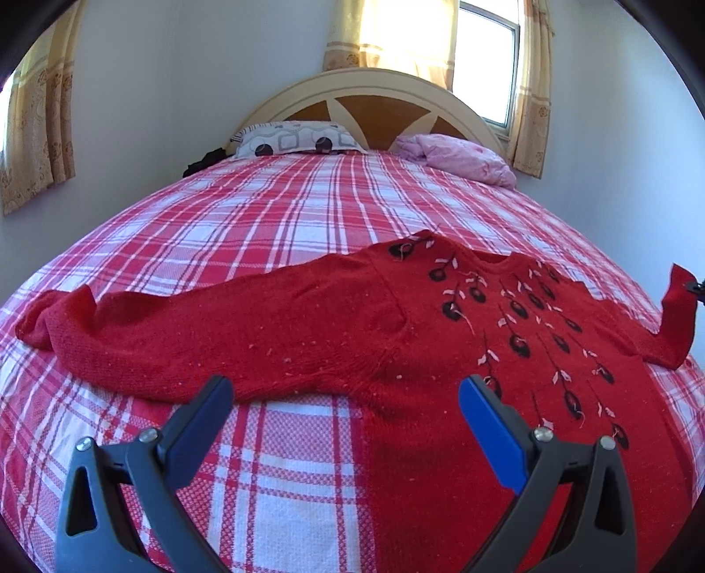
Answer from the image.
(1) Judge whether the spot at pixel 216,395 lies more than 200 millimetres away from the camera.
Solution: No.
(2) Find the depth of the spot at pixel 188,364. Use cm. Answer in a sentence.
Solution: Seen from the camera, the spot at pixel 188,364 lies at a depth of 16.7 centimetres.
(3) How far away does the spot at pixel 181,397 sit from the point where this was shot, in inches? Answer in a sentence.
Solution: From where the picture was taken, the spot at pixel 181,397 is about 5.7 inches away.
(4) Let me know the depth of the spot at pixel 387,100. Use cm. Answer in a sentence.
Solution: Looking through the camera, the spot at pixel 387,100 is about 123.5 centimetres away.
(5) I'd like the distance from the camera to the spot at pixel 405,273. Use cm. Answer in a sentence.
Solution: From the lens, the spot at pixel 405,273 is about 28.0 centimetres away.
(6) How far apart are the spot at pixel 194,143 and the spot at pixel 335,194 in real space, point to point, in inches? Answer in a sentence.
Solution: The segment joining the spot at pixel 194,143 and the spot at pixel 335,194 has a length of 61.0 inches.
